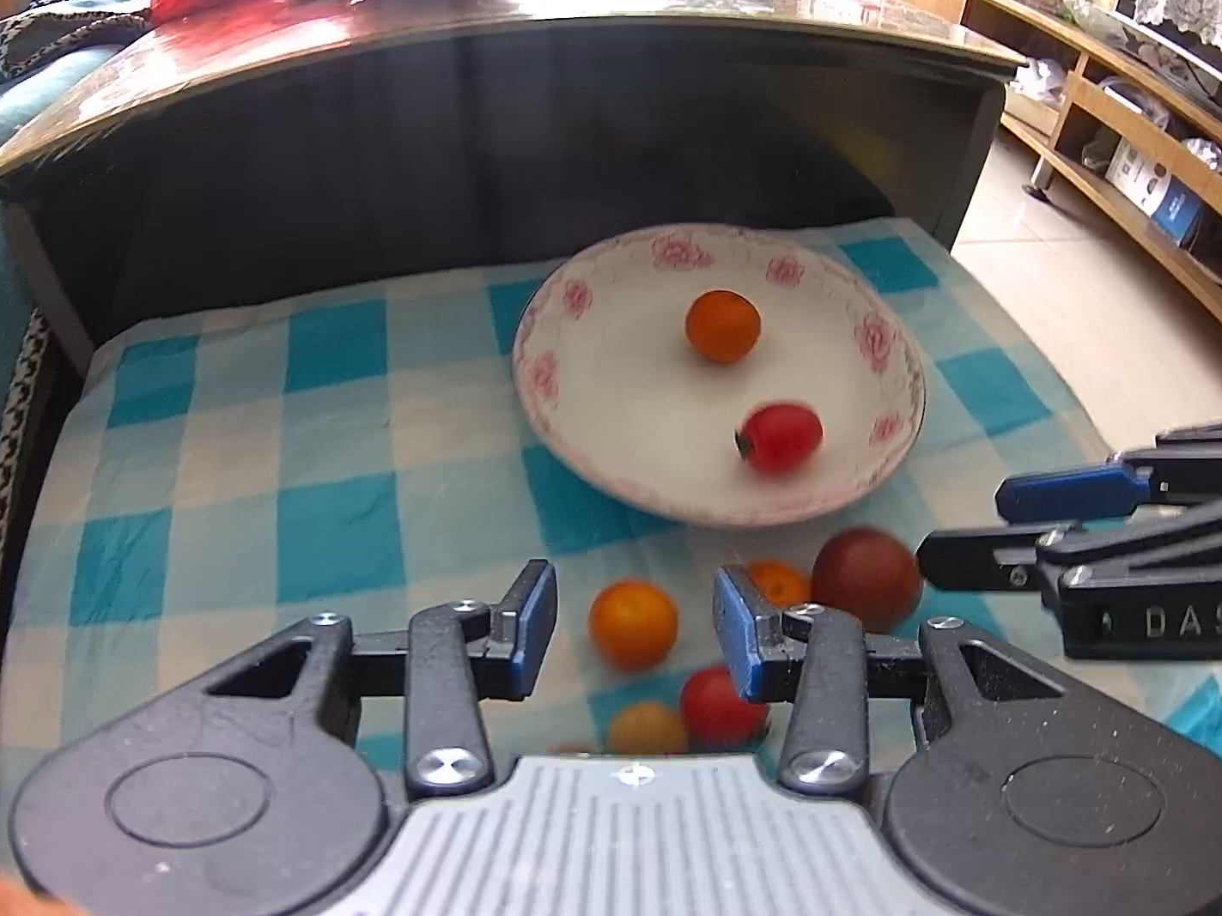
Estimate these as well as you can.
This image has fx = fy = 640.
Measuring how far the yellowish fruit at pixel x=647, y=727 is from the dark red round fruit at pixel x=867, y=577, with the tape's end hooked on the dark red round fruit at pixel x=867, y=577, which way does the tape run across the photo: right or left?
=> left
If the box drawn around the dark red round fruit at pixel x=867, y=577 is expanded until it covers the yellowish fruit at pixel x=647, y=727 too, which vertical edge of the box stays where it was, the right or left one?
=> right
Sweeping upward from the bottom border of the picture, would the red tomato at pixel x=780, y=438 be reached after the yellowish fruit at pixel x=647, y=727?
=> yes
